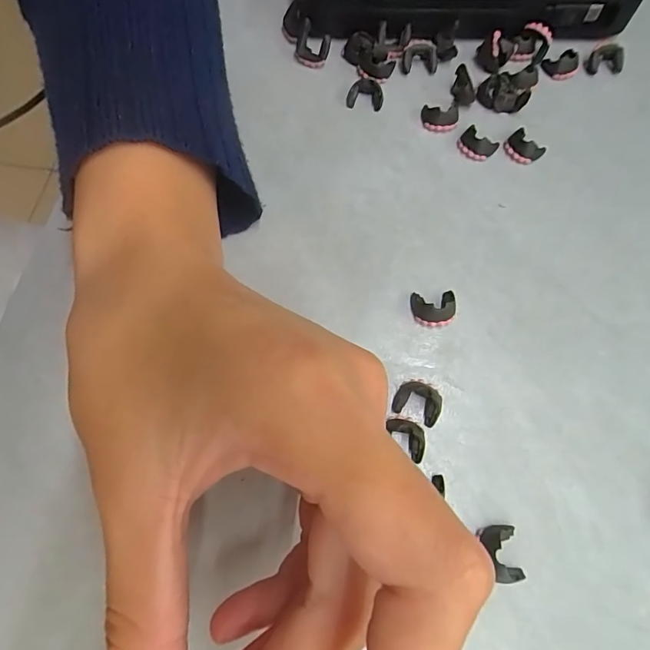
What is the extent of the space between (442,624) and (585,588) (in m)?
0.100

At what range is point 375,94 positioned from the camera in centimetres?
20.4

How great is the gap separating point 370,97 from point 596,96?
0.103 meters

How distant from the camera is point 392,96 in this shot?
0.207 meters

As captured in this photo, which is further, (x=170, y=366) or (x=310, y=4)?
(x=310, y=4)

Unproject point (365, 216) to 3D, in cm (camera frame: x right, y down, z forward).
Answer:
(1.6, -4.4, 18.5)

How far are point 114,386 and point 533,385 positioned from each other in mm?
136

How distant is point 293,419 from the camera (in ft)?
0.264

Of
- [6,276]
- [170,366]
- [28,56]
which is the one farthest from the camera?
[28,56]

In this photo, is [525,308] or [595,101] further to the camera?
[595,101]

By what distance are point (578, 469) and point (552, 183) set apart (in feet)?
0.376

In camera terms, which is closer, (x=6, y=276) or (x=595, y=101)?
(x=595, y=101)

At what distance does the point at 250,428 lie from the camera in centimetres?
8.5

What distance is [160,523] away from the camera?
0.097 meters

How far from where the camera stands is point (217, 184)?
0.510 ft

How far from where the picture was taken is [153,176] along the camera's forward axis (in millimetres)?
134

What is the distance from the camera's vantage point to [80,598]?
0.449 ft

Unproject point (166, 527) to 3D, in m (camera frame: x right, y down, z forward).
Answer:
(-0.034, 0.043, 0.097)

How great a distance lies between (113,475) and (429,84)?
0.675ft

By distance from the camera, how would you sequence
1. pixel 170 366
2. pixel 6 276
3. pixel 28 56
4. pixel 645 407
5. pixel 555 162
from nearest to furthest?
pixel 170 366, pixel 645 407, pixel 555 162, pixel 6 276, pixel 28 56

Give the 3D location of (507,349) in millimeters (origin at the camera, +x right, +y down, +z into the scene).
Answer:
(67, 9, 168)

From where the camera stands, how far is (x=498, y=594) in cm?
13.8

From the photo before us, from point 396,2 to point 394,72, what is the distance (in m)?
0.029
